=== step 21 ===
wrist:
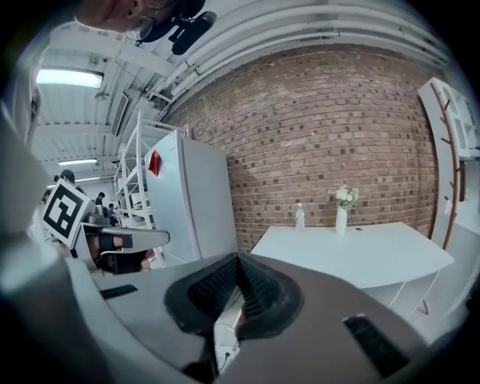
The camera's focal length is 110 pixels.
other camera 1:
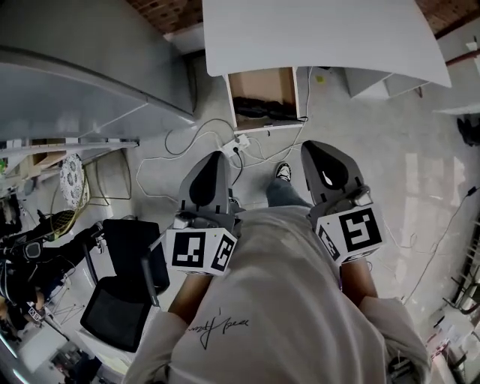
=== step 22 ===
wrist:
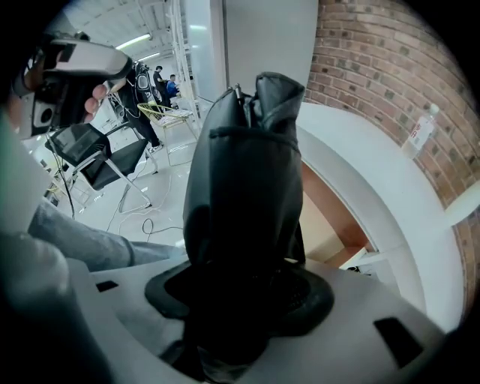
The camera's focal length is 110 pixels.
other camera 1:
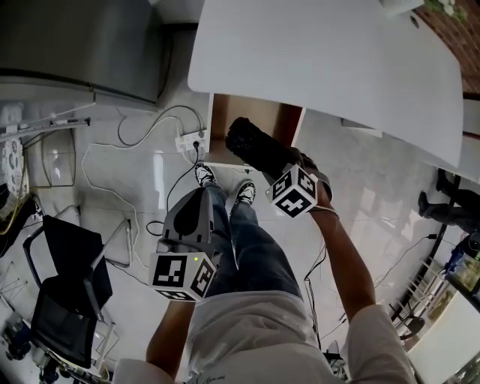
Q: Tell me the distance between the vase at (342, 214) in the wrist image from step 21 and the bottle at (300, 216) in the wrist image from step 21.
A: approx. 28.7 cm
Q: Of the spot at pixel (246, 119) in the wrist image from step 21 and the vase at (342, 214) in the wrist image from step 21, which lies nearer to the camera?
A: the vase at (342, 214) in the wrist image from step 21
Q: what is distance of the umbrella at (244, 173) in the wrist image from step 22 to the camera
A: approx. 5.7 cm
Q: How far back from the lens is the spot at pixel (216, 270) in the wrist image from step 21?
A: approx. 7.5 cm
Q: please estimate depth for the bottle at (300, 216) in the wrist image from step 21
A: approx. 74.8 cm
